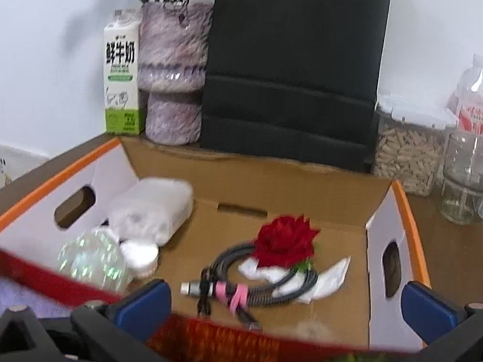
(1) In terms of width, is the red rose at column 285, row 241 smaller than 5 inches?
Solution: yes
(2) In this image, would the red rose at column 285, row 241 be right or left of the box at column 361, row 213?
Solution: left
